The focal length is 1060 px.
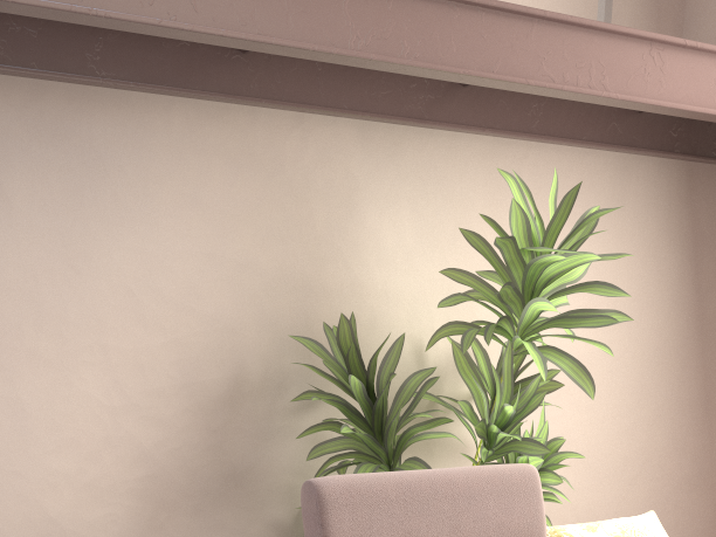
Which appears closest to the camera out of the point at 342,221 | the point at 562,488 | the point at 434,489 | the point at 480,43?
the point at 434,489

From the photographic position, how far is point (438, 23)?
3211 millimetres

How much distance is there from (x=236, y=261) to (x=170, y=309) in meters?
0.29

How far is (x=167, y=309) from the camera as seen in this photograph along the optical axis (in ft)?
11.5

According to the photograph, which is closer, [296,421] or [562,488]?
[296,421]

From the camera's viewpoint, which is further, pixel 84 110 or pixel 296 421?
pixel 296 421

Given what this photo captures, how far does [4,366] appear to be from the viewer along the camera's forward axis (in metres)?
3.21

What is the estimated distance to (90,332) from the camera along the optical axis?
132 inches

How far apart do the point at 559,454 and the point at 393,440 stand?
1.90 feet

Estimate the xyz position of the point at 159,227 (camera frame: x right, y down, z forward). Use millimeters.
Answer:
(-629, -124, 3501)

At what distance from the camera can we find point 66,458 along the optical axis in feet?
10.8

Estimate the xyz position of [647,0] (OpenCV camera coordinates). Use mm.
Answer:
(1156, -1024, 4760)

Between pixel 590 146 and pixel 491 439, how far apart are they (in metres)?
1.52

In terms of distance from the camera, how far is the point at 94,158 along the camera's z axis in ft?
11.2

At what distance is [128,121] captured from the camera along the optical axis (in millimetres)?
3463

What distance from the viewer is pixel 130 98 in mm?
3472

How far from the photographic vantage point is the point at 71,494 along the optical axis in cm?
329

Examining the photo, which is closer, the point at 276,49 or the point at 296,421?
the point at 276,49

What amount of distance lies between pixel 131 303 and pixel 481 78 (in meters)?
1.24

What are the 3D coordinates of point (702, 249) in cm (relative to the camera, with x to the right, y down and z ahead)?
(148, -6, 481)

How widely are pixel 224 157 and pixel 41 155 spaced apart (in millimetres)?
595

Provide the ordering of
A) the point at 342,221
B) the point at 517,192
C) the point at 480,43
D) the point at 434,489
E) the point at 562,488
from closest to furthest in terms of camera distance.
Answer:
the point at 434,489 < the point at 480,43 < the point at 517,192 < the point at 342,221 < the point at 562,488

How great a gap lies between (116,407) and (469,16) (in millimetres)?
1547
